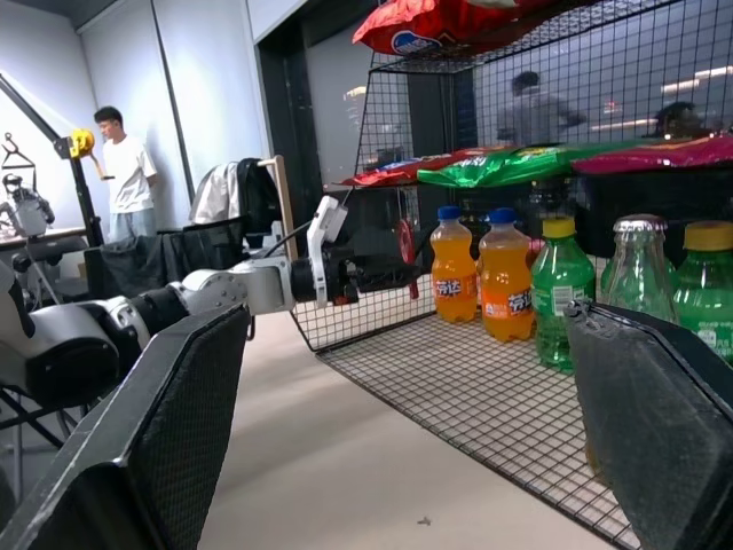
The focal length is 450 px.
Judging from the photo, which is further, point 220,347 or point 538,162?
point 538,162

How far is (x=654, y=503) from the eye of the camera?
0.069 m

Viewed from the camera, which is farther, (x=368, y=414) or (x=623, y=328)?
(x=368, y=414)

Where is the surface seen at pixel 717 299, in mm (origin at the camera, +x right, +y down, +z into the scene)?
(258, 18, 321)

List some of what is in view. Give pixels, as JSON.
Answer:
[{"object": "person", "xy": [124, 172]}]

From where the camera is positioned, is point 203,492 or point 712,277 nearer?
point 203,492

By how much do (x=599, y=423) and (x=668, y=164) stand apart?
0.743 feet

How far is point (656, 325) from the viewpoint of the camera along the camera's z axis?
3.01 inches

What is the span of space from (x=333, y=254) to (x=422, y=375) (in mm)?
162

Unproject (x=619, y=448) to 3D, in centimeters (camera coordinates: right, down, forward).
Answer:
(4.6, 3.1, 7.9)

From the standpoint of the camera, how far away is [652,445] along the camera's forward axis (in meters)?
0.070

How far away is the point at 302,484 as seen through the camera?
1.126 feet

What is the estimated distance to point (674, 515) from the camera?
65mm

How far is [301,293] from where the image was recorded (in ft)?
1.575

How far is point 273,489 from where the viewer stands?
0.340 metres

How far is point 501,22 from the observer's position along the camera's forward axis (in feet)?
1.371

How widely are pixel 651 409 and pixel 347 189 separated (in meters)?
0.501

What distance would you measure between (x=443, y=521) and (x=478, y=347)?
27.5cm
